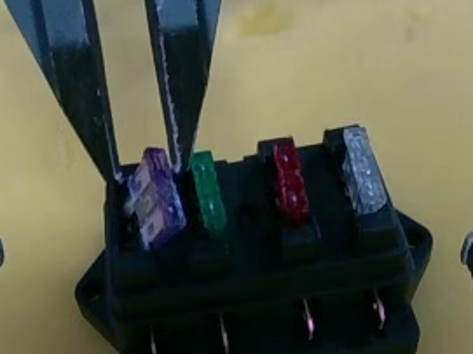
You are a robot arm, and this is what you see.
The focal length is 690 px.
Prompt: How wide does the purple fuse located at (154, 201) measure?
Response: Roughly 1.2 centimetres.

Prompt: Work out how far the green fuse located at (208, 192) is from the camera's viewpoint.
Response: Roughly 13.9 centimetres.

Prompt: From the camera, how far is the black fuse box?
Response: Roughly 13.7 centimetres.

